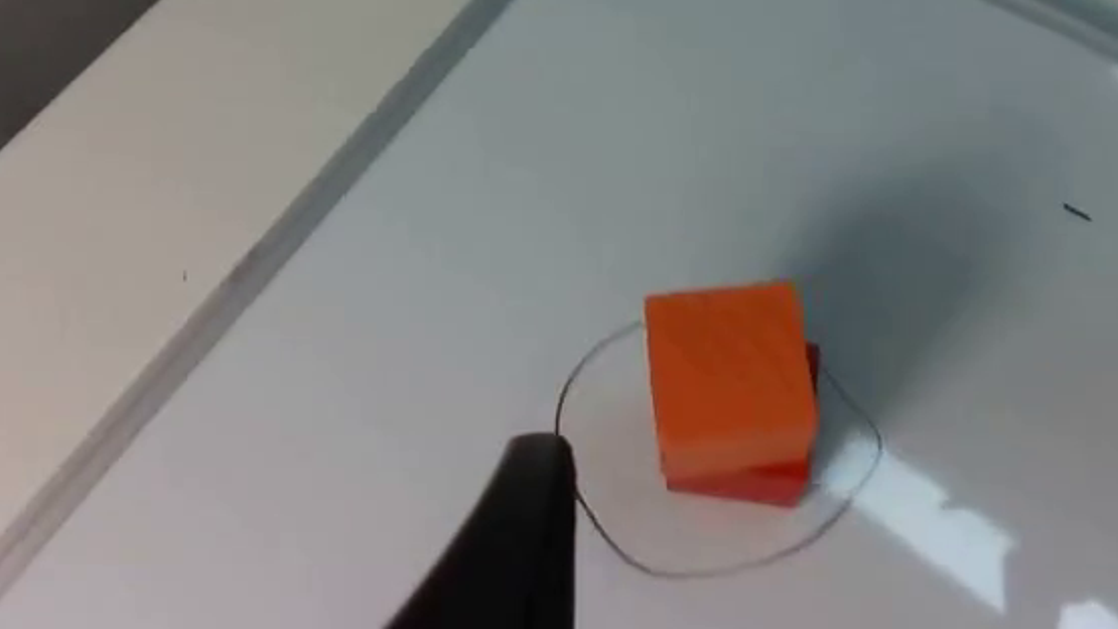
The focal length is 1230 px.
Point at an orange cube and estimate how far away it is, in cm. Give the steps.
Position in the image: (734, 402)
Endpoints: (651, 390), (806, 369)
Size in the image = sqrt((806 - 651)^2 + (390 - 369)^2) = 156 px
Physical size ≈ 4.8 cm
Distance = focal length * physical size / size in the image = 1230 * 4.8 / 156 = 37.8 cm
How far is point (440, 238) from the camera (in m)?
0.523
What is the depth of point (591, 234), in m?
0.518
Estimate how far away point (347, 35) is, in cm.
58.4
